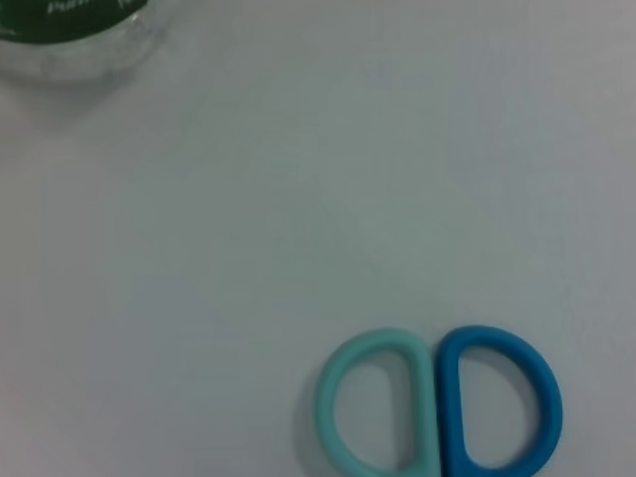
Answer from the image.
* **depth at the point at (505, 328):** 20 centimeters.
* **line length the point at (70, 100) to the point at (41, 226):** 3 centimeters.
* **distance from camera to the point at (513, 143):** 21 centimeters.
